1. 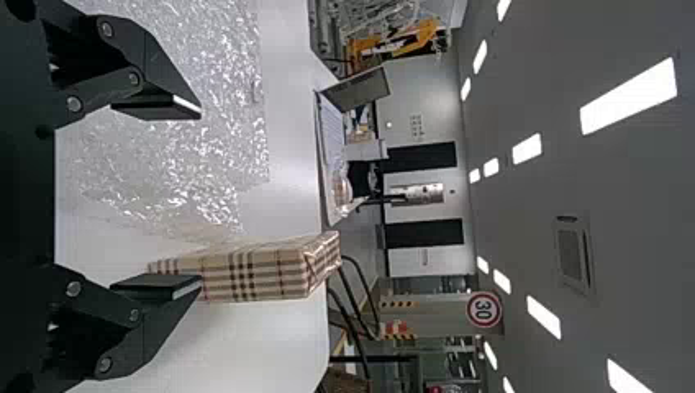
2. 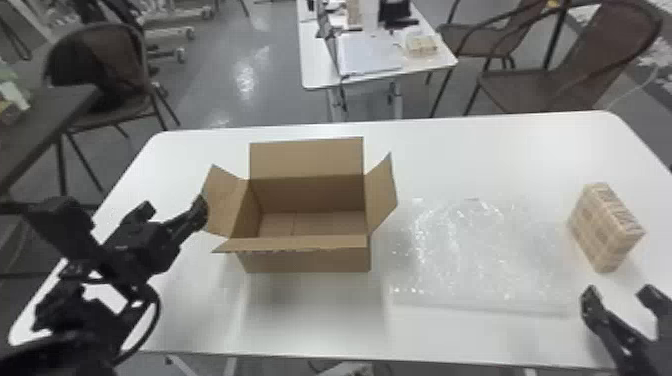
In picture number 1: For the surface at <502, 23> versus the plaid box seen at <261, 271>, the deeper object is the surface at <502, 23>.
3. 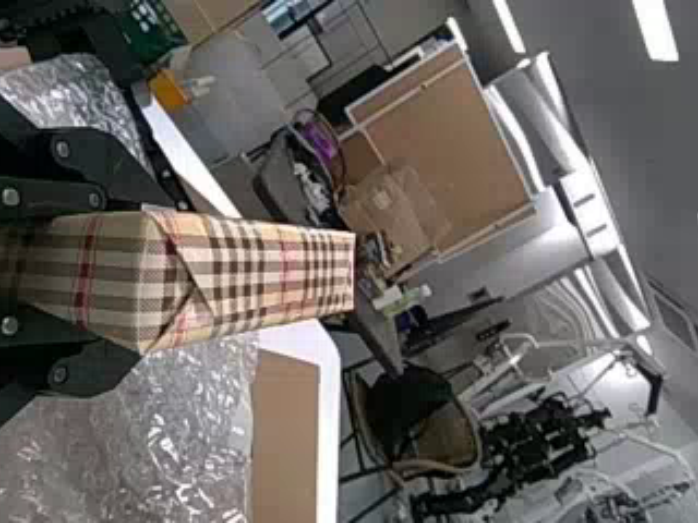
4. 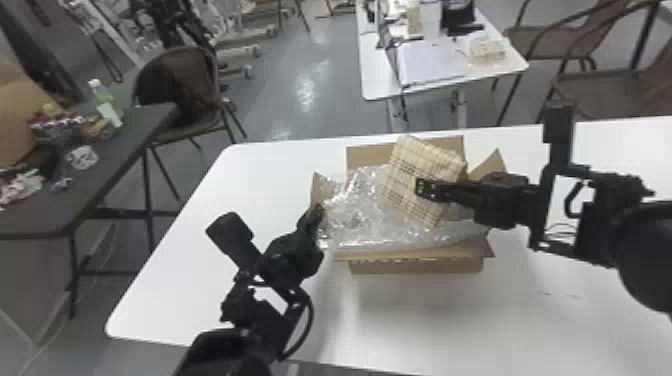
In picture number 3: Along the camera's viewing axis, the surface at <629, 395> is 17.2 feet out.
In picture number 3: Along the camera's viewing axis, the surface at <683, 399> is 18.7 feet out.
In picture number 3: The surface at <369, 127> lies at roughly 10.9 feet from the camera.
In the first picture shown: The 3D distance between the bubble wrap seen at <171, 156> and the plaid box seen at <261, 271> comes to 0.4 feet.
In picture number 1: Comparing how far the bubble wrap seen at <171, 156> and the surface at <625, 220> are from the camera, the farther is the surface at <625, 220>.
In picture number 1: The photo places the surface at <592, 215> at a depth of 11.4 feet.
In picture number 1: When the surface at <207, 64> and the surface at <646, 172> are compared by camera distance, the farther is the surface at <646, 172>.
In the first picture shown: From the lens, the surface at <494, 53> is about 21.4 feet away.
